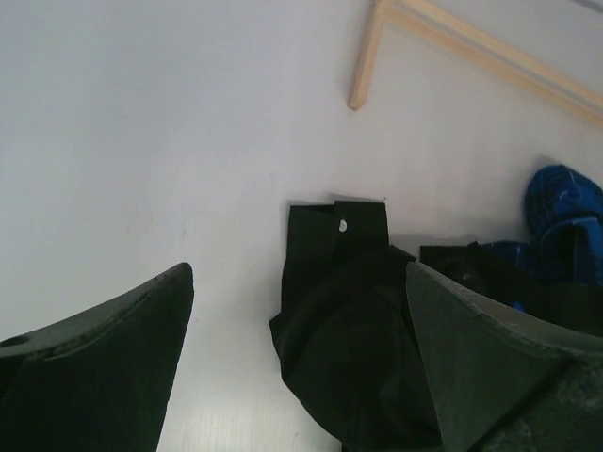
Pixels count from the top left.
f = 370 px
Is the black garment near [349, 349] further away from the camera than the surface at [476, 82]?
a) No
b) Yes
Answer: a) No
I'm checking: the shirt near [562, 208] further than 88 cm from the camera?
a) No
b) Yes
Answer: a) No
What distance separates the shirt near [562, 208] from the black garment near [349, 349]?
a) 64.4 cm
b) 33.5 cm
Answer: b) 33.5 cm
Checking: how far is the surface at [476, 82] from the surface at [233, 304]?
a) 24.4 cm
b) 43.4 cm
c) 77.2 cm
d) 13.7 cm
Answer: b) 43.4 cm
